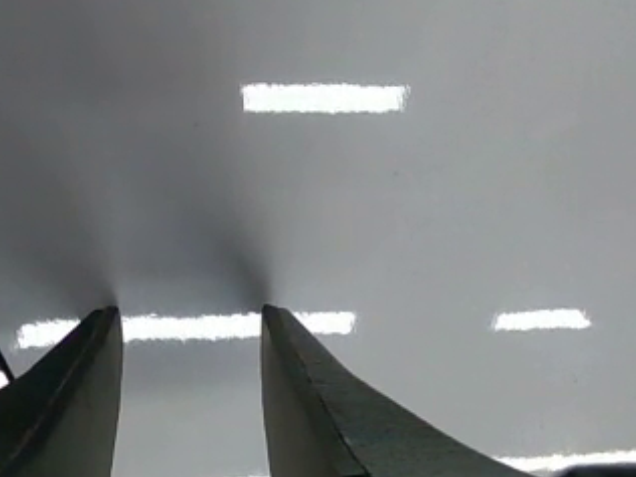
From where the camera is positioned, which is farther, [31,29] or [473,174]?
[473,174]

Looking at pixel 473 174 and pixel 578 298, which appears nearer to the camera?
pixel 473 174

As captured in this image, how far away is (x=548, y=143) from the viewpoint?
14.7cm

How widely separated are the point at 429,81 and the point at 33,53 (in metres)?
0.064

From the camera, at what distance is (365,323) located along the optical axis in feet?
0.531

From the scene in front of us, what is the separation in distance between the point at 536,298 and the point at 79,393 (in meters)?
0.101

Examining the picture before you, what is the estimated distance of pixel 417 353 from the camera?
0.171 metres

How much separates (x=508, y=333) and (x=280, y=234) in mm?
59

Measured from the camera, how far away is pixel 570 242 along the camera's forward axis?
16.3cm

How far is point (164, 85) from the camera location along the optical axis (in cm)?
12.2

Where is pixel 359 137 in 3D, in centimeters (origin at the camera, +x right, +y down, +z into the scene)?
(0.7, -1.7, 13.6)

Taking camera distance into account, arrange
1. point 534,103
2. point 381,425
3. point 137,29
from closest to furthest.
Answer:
point 381,425 → point 137,29 → point 534,103

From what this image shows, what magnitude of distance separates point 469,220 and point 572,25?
0.126 ft

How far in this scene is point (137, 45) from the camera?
117mm

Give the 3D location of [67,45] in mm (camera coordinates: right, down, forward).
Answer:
(-37, -29, 114)

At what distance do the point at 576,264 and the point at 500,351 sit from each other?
0.025 metres

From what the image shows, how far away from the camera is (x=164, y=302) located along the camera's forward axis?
0.146 metres

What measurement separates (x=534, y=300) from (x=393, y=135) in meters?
0.054

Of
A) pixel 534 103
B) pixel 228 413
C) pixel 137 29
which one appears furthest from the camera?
pixel 228 413

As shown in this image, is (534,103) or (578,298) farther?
(578,298)

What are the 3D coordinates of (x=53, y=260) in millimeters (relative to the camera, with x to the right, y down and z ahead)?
(-47, 4, 135)

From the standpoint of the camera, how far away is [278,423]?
0.414 ft

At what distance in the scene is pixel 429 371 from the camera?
6.88 inches
